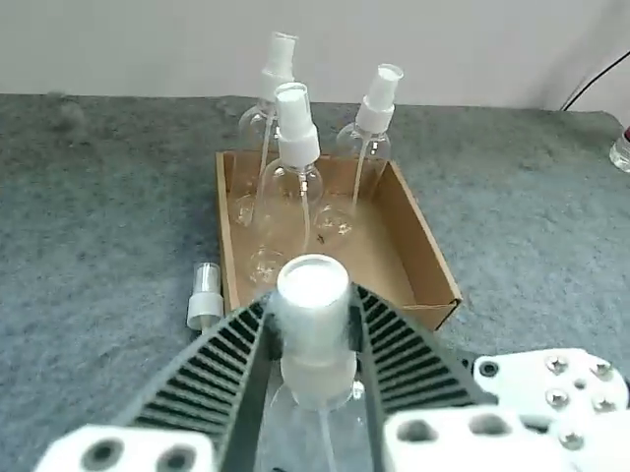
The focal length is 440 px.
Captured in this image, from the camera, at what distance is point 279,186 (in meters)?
0.26

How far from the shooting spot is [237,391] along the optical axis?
8.9 cm

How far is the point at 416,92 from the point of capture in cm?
54.1

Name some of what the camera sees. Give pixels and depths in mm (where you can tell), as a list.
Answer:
- clear bottle (296, 433)
- cardboard box (418, 260): 334 mm

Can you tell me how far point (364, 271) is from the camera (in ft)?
1.10

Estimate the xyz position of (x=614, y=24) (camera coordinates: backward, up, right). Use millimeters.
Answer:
(-558, 267, 380)

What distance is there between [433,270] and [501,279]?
8.1cm

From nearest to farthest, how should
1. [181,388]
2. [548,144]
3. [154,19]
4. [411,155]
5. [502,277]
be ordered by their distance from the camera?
[181,388]
[502,277]
[154,19]
[411,155]
[548,144]

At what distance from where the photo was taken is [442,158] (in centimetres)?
46.2

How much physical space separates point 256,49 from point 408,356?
1.364 feet

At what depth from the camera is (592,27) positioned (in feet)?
1.81

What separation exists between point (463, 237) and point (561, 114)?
32.4 centimetres

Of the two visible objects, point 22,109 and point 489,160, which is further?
point 489,160

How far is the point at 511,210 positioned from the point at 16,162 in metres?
0.43

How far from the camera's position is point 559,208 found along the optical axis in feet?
1.45

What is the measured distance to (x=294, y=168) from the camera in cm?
24.6

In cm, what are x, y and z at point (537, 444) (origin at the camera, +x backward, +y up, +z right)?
(-7.0, -3.3, 3.5)

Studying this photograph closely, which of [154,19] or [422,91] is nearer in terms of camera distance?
[154,19]
